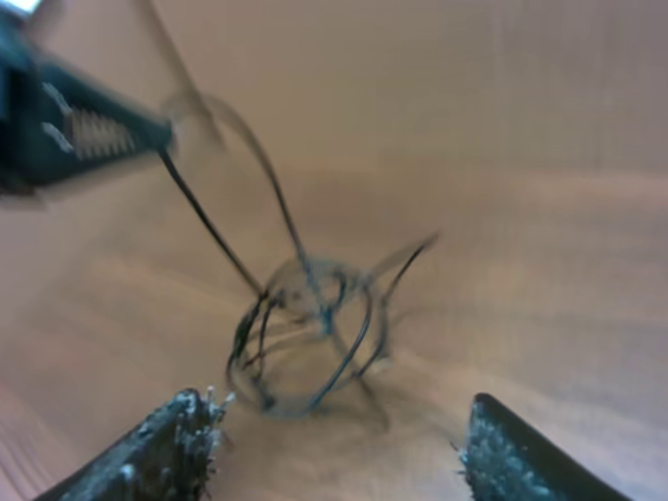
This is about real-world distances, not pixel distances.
If I drew a straight line from pixel (93, 263) to pixel (231, 329), how long would it be? Use a full sentence. -> Pixel (93, 263) and pixel (231, 329) are 46.8 centimetres apart.
Need depth of pixel (231, 329) from the camera. Use a full sentence. -> Looking through the camera, pixel (231, 329) is about 68.2 centimetres away.
Which is the more faraway one, pixel (468, 390) or pixel (486, 473)? Use a full sentence. -> Between pixel (468, 390) and pixel (486, 473), the more distant from the lens is pixel (468, 390).
Kindly provide the distance between pixel (468, 390) and pixel (486, 473). Use a full sentence. -> The distance separating pixel (468, 390) and pixel (486, 473) is roughly 43.3 centimetres.
distance camera pixel (59, 53)
Use a full sentence. -> The camera depth at pixel (59, 53) is 86.2 centimetres.
From where this photo was taken, how far away is pixel (295, 38)? Use a full sentence. -> The depth of pixel (295, 38) is 77.3 centimetres.
Checking: how far is pixel (540, 150) from my camera right now? Use a full sentence. -> The camera's distance to pixel (540, 150) comes out to 68.2 centimetres.
How far does the camera sit from pixel (93, 263)? Use a full sentence. -> The estimated depth of pixel (93, 263) from the camera is 97.0 centimetres.
